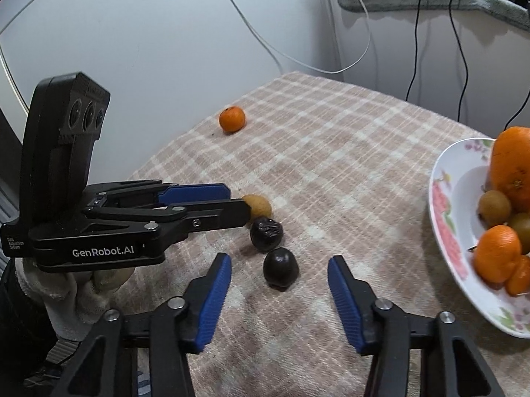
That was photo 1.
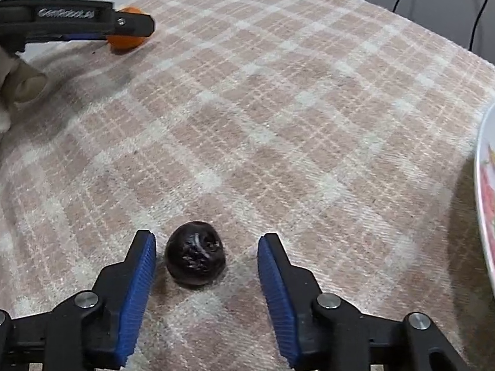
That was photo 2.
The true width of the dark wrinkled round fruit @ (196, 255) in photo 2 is 1 inch.
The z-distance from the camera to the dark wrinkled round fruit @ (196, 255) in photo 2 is 5 inches.
